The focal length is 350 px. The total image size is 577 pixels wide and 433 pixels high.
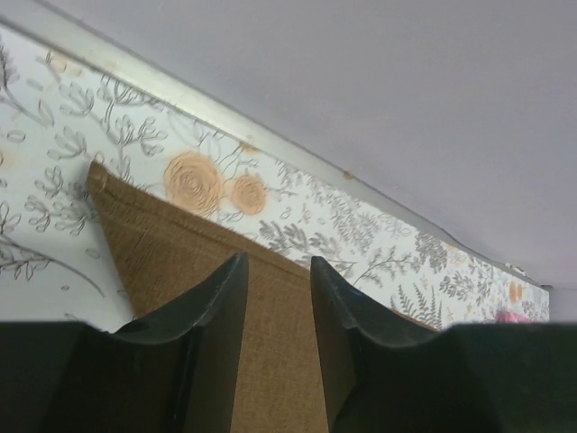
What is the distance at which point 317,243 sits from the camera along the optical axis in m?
0.281

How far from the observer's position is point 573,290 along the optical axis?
77.6 centimetres

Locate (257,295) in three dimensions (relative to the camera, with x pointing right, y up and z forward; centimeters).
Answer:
(-1.6, -5.0, 23.5)

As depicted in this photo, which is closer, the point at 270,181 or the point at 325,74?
the point at 325,74

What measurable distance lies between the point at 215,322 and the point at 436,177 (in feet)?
0.947

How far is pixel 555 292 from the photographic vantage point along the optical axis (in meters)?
0.798

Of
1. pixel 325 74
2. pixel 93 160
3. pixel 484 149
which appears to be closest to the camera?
pixel 93 160

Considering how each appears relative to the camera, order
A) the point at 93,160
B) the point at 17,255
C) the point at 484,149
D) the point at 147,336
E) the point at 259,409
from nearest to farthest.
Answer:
the point at 147,336 → the point at 17,255 → the point at 93,160 → the point at 259,409 → the point at 484,149

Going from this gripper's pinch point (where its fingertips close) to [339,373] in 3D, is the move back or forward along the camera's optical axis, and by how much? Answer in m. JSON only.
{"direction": "back", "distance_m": 0.066}

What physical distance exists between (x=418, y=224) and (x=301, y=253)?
7.80 inches

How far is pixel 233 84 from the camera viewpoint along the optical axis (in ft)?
0.734

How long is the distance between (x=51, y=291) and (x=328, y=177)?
228 millimetres

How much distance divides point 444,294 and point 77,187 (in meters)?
0.407

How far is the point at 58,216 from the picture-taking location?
0.537 feet

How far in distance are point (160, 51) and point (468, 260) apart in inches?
17.95

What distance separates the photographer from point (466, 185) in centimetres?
32.4

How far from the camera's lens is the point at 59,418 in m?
0.033

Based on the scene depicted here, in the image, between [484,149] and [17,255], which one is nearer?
[17,255]

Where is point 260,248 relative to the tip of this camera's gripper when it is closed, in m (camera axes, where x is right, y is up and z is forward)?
(-0.013, -0.002, 0.092)

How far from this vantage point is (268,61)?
0.199 metres

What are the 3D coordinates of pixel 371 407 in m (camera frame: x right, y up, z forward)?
(0.016, -0.033, 0.062)

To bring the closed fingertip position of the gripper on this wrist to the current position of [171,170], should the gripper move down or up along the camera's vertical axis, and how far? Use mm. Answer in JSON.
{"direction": "up", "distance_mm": 46}

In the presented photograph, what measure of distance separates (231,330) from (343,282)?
0.125 feet

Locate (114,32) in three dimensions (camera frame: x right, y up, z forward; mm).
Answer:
(-90, 101, 189)

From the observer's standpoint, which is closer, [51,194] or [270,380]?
[51,194]

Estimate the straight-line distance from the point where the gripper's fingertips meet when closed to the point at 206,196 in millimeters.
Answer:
88

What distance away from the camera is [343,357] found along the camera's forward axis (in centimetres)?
7.9
